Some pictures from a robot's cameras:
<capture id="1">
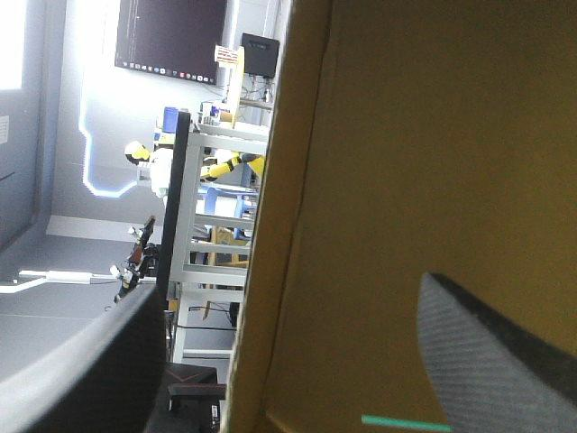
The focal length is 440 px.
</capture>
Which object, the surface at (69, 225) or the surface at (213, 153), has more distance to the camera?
surface at (69, 225)
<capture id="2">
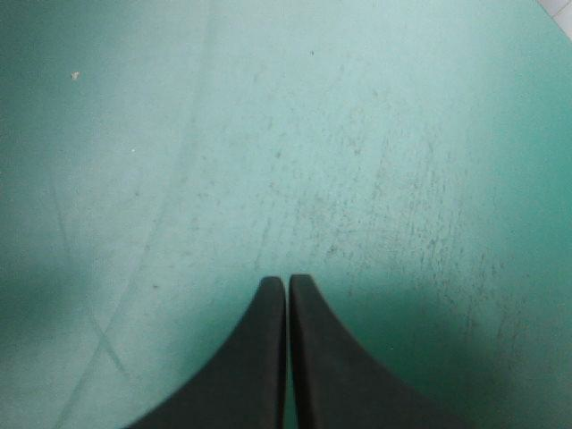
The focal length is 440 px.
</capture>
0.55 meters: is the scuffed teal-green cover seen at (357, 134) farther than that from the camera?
nope
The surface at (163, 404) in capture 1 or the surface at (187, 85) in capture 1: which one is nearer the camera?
surface at (163, 404) in capture 1
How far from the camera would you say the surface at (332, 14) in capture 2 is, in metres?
0.34
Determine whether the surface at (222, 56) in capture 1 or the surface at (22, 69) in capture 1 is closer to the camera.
surface at (222, 56) in capture 1
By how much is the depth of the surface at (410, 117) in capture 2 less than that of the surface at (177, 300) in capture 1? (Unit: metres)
1.59
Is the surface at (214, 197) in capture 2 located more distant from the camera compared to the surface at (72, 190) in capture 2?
yep
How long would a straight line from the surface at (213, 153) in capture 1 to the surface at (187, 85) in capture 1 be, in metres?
1.94
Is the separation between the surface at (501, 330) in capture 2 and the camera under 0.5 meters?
yep
